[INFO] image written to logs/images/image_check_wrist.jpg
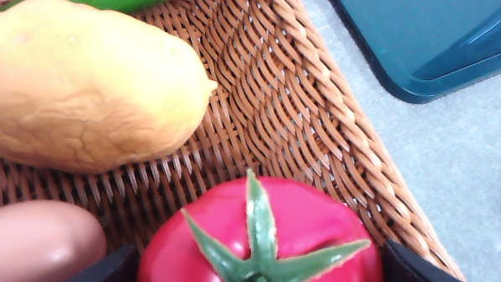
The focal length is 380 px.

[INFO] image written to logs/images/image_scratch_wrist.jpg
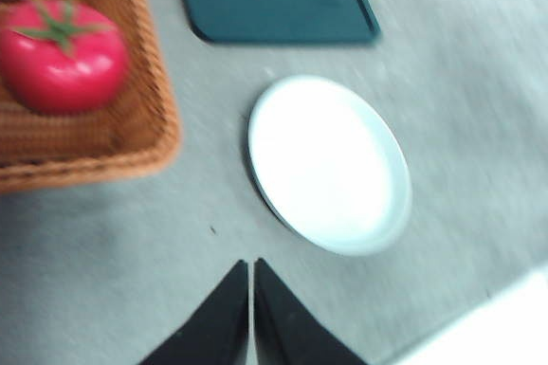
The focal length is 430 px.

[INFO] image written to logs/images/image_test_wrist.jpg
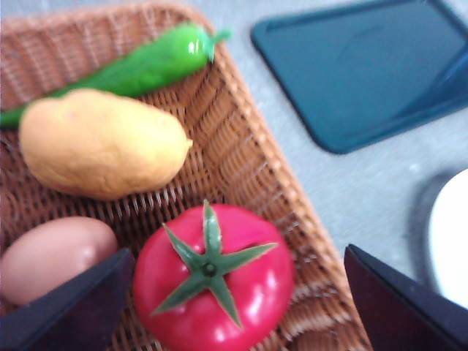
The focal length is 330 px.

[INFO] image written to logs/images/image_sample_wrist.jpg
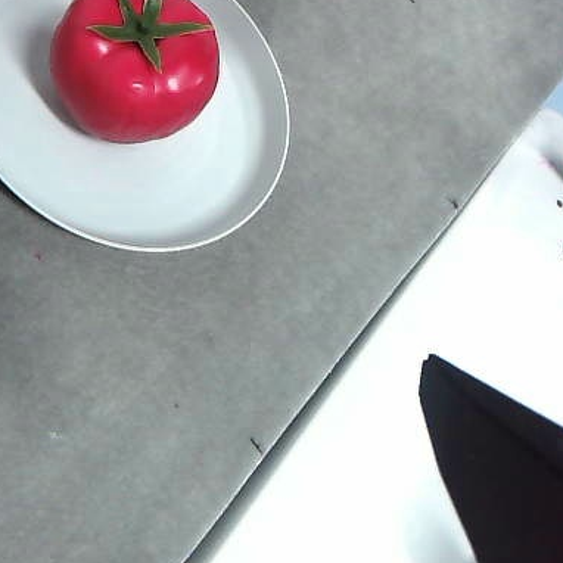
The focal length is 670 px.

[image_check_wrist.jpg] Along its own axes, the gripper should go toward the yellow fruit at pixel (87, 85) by 6.0 cm left and 4.9 cm up.
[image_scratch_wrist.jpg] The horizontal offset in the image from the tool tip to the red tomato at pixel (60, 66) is 12.0 cm left.
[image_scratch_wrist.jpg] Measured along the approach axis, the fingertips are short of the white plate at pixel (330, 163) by 30.6 cm.
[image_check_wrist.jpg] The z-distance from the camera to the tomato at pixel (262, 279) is 10.4 cm.
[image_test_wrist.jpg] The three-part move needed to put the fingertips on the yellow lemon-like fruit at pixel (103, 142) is 7.5 cm left, 2.4 cm up and 7.1 cm forward.
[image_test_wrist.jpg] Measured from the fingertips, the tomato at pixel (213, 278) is 3.4 cm away.
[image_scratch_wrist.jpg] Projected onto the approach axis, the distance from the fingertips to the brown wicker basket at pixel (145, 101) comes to 21.0 cm.
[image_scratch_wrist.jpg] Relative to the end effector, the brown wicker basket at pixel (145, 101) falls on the left.
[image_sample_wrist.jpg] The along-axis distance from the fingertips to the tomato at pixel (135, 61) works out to 20.4 cm.
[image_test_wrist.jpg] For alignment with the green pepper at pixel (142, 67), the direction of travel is left.
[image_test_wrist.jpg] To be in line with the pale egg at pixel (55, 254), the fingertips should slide 9.5 cm left.
